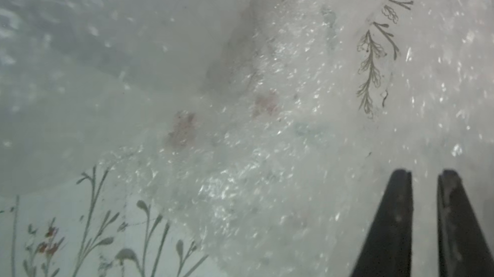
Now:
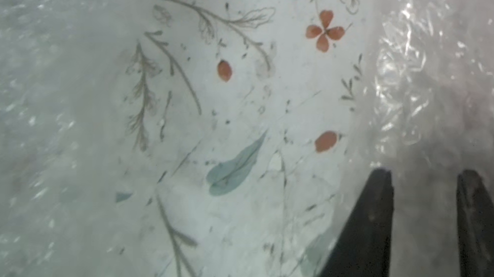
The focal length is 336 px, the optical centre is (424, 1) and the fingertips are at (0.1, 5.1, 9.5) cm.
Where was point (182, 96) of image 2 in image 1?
[402, 77]
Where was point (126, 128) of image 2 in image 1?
[354, 92]
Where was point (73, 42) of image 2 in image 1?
[328, 18]
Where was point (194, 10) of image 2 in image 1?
[412, 14]
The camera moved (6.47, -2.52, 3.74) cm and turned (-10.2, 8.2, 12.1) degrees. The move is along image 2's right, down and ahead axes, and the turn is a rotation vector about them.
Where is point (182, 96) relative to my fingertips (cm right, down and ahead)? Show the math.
In image 1: (402, 77)
Lens distortion: small
Without the rotation = (402, 77) rotated by (10.2, -8.2, -12.1) degrees = (365, 25)
Parallax in x = 365 − 182 = 183 px
Pixels from centre = 365 − 424 = -59 px
Depth = (focal length × move right − pixels from centre × move ahead) / parallax = (336 × 6.47 − (-59) × 3.74) / 183 = (2173.92 − (-220.66)) / 183 = 2394.58 / 183 = 13.1 cm
Right of the camera ≈ -9.5 cm
Down from the camera ≈ 3.5 cm
From the fingertips = (right, down, depth) − fingertips = (-9.5, 3.5, 13.1) − (0.1, 5.1, 9.5) = (-9.6, -1.6, 3.6) cm
Between the fingers? no
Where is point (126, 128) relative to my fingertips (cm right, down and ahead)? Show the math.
In image 1: (354, 92)
Lens distortion: small
Without the rotation = (354, 92) rotated by (10.2, -8.2, -12.1) degrees = (320, 50)
Parallax in x = 320 − 126 = 194 px
Pixels from centre = 320 − 424 = -104 px
Depth = (focal length × move right − pixels from centre × move ahead) / parallax = (336 × 6.47 − (-104) × 3.74) / 194 = (2173.92 − (-388.96)) / 194 = 2562.88 / 194 = 13.2 cm
Right of the camera ≈ -11.7 cm
Down from the camera ≈ 4.7 cm
From the fingertips = (right, down, depth) − fingertips = (-11.7, 4.7, 13.2) − (0.1, 5.1, 9.5) = (-11.8, -0.4, 3.7) cm
Between the fingers? no
